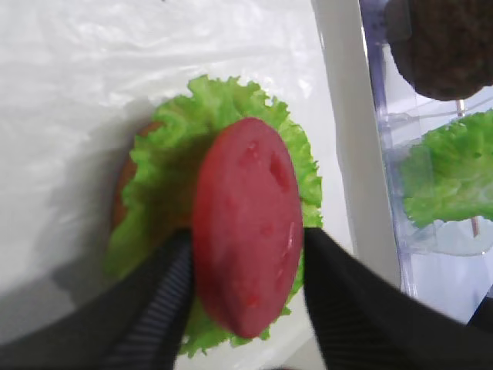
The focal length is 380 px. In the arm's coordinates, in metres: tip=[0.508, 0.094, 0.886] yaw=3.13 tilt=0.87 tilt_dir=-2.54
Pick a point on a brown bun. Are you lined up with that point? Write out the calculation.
Brown bun: pixel (129, 169)
Spot straight below the gripper: (250, 254)
Offset right in the picture ≈ -0.020 m
Offset up in the picture ≈ 0.029 m
Picture right, in the arm's axes = (cos(yaw), sin(yaw)) = (cos(3.13), sin(3.13)) = (-1.000, 0.012)
Picture up, in the arm's axes = (-sin(yaw), cos(yaw)) = (-0.012, -1.000)
Move = offset right · picture right + offset up · picture up = -0.020 · (-1.000, 0.012) + 0.029 · (-0.012, -1.000) = (0.020, -0.029) m
Goal = tip + move = (0.508, 0.094) + (0.020, -0.029) = (0.528, 0.065) m
Distance to move = √(0.020² + (-0.029)²) = 0.035 m
Lined up (within 0.02 m)? 0.035 ≥ 0.02, so no
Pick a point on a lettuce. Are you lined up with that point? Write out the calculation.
Lettuce: pixel (168, 156)
Spot straight below the gripper: (250, 254)
Offset right in the picture ≈ -0.012 m
Offset up in the picture ≈ 0.033 m
Picture right, in the arm's axes = (cos(yaw), sin(yaw)) = (cos(3.13), sin(3.13)) = (-1.000, 0.012)
Picture up, in the arm's axes = (-sin(yaw), cos(yaw)) = (-0.012, -1.000)
Move = offset right · picture right + offset up · picture up = -0.012 · (-1.000, 0.012) + 0.033 · (-0.012, -1.000) = (0.012, -0.033) m
Goal = tip + move = (0.508, 0.094) + (0.012, -0.033) = (0.520, 0.061) m
Distance to move = √(0.012² + (-0.033)²) = 0.035 m
Lined up (within 0.02 m)? 0.035 ≥ 0.02, so no
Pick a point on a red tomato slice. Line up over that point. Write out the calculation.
Red tomato slice: pixel (247, 207)
Spot straight below the gripper: (250, 254)
Offset right in the picture ≈ -0.003 m
Offset up in the picture ≈ 0.015 m
Picture right, in the arm's axes = (cos(yaw), sin(yaw)) = (cos(3.13), sin(3.13)) = (-1.000, 0.012)
Picture up, in the arm's axes = (-sin(yaw), cos(yaw)) = (-0.012, -1.000)
Move = offset right · picture right + offset up · picture up = -0.003 · (-1.000, 0.012) + 0.015 · (-0.012, -1.000) = (0.003, -0.015) m
Goal = tip + move = (0.508, 0.094) + (0.003, -0.015) = (0.511, 0.079) m
Distance to move = √(0.003² + (-0.015)²) = 0.015 m
Lined up before the move (within 0.02 m)? 0.015 < 0.02, so yes
